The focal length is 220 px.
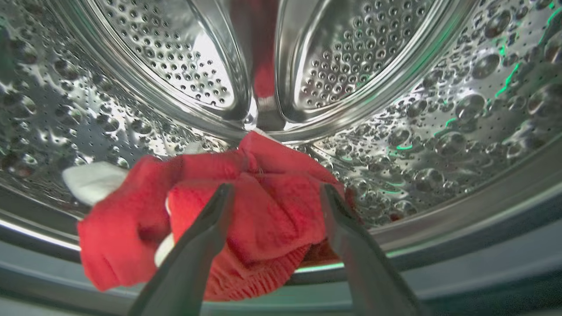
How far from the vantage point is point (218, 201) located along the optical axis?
0.278 ft

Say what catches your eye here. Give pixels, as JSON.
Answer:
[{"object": "crumpled bright red garment", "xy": [272, 219]}]
